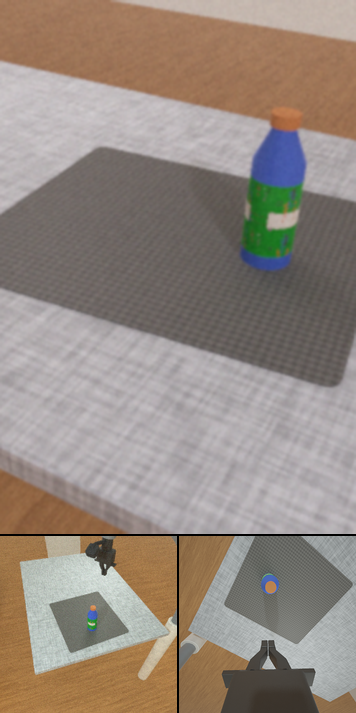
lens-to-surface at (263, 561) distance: 40.2 centimeters
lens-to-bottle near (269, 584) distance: 28.6 centimeters
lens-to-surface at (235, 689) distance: 8.8 centimeters
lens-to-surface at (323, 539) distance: 37.8 centimeters
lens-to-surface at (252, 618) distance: 50.9 centimeters
